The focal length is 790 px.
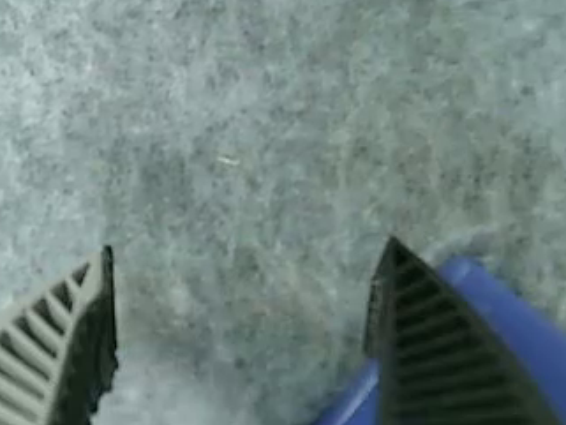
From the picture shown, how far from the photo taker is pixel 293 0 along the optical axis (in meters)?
0.14

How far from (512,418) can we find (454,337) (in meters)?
0.02

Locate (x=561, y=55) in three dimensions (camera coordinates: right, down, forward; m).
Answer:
(0.048, -0.027, 0.143)

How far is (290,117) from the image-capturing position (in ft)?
0.45

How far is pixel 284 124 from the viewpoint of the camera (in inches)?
5.43

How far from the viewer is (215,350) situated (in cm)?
13.7

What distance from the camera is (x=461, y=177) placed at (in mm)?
142

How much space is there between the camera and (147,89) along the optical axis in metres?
0.14

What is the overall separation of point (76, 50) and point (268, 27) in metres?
0.03

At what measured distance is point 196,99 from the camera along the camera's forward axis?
13.6 cm

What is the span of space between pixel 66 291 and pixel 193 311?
0.03 m

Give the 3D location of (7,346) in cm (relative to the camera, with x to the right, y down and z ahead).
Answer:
(-3.5, 1.7, 9.9)

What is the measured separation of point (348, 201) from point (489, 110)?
0.096 ft

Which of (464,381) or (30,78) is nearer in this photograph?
(464,381)

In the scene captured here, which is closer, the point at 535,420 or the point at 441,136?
the point at 535,420

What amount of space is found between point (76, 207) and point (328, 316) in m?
0.05

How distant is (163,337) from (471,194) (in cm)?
5.9

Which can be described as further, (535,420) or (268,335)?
(268,335)

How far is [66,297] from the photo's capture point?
0.11m

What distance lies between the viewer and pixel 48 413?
8.8 centimetres

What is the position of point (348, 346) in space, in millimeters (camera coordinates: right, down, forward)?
(11, 23, 140)
